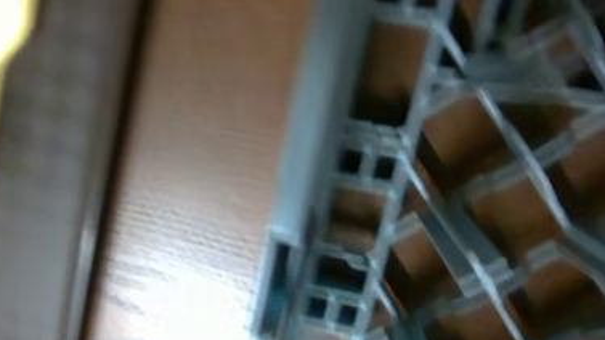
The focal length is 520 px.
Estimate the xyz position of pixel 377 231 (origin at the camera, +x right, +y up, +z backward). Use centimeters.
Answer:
(3.2, -2.7, -23.6)

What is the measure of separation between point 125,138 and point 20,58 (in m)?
0.064

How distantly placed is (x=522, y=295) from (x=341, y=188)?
0.300ft

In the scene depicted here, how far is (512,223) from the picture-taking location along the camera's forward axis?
232mm

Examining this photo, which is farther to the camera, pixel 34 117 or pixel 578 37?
pixel 34 117

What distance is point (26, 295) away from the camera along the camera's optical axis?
25.7cm

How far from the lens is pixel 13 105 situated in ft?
0.783

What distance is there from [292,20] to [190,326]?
155 mm

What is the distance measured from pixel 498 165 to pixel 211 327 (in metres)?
0.151

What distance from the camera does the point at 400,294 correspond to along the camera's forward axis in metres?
0.243

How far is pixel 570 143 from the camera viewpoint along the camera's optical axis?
0.213m

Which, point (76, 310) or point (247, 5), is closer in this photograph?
point (247, 5)

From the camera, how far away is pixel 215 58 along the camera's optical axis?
232mm

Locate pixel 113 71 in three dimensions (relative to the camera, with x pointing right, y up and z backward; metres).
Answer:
(-0.087, 0.046, -0.233)

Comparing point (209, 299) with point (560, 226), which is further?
point (209, 299)

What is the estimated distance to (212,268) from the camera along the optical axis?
25.0 cm

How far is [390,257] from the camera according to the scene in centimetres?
24.0

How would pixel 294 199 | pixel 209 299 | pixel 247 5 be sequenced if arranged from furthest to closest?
1. pixel 209 299
2. pixel 247 5
3. pixel 294 199

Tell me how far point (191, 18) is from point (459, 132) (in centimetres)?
12.4

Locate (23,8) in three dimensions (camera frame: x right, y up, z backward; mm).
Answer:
(-125, 73, -222)

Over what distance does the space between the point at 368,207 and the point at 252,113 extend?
2.59 inches

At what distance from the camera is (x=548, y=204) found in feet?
0.715

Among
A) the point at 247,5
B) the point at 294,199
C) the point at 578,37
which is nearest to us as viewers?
the point at 294,199
